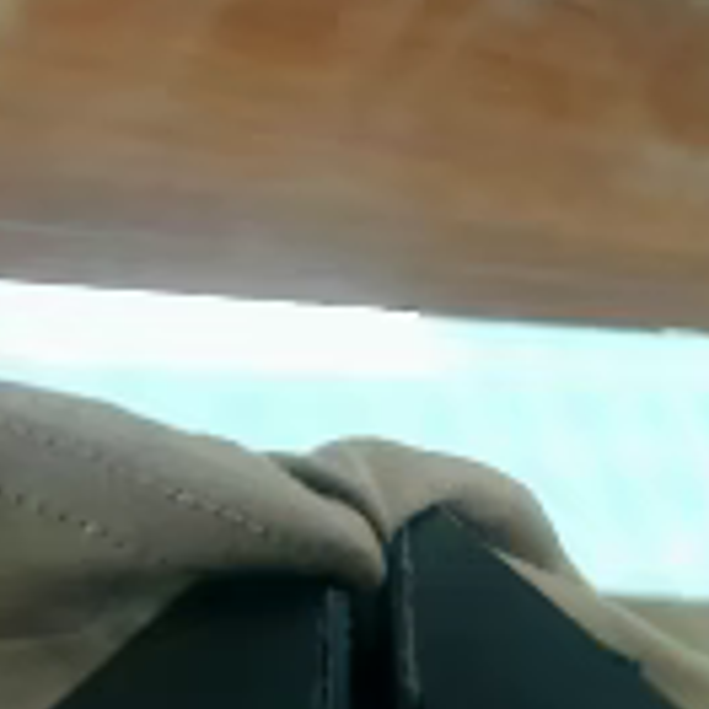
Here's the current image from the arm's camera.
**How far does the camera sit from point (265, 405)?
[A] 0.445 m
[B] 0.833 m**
B

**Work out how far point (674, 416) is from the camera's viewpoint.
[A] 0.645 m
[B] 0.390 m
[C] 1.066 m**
C

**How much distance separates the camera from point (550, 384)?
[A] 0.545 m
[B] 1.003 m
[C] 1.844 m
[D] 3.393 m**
B

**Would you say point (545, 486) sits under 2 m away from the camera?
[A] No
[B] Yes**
B

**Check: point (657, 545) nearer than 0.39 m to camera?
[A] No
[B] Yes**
A

